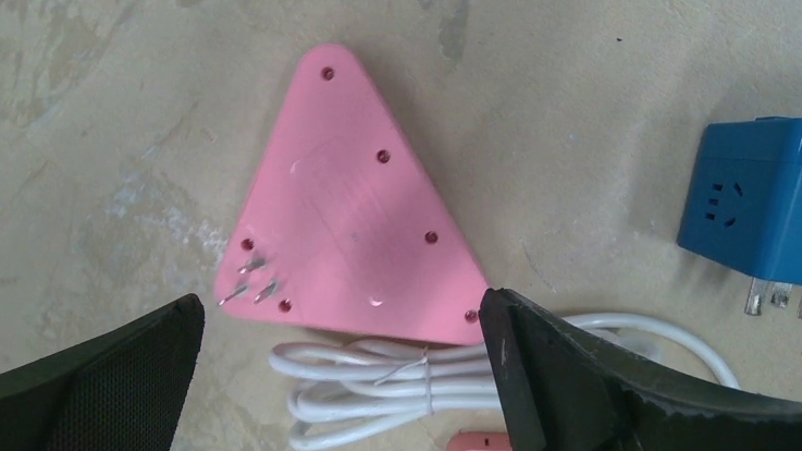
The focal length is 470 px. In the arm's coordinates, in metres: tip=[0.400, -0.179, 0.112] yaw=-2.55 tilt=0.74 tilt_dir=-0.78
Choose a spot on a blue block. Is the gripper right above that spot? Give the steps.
Blue block: pixel (756, 206)
Spot straight below the gripper: (380, 257)
Error right in the image ≈ 0.144 m
Error up in the image ≈ 0.028 m
Image right, in the arm's axes = (cos(yaw), sin(yaw)) = (cos(-2.55), sin(-2.55)) = (-0.830, -0.558)
Image up, in the arm's axes = (-sin(yaw), cos(yaw)) = (0.558, -0.830)
Move = error right × image right + error up × image up = 0.144 × (-0.830, -0.558) + 0.028 × (0.558, -0.830) = (-0.104, -0.104) m
Goal = tip + move = (0.400, -0.179) + (-0.104, -0.104) = (0.296, -0.283) m
Length of the move = √((-0.104)² + (-0.104)²) = 0.147 m
Lined up (within 0.02 m)? 0.147 ≥ 0.02, so no
